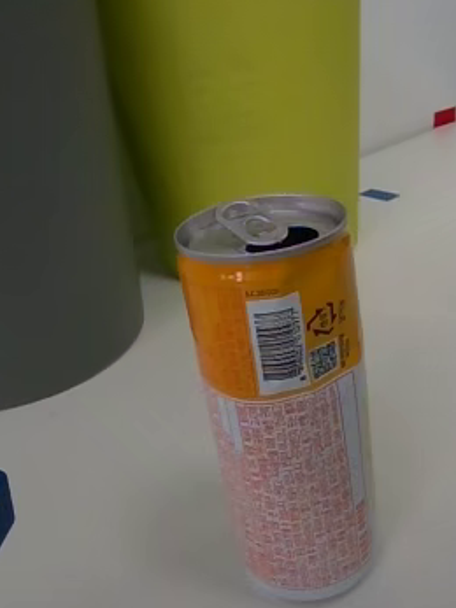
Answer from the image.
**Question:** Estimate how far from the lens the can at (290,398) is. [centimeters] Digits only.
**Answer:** 20.0

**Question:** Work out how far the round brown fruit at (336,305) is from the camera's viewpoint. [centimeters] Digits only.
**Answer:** Not in view

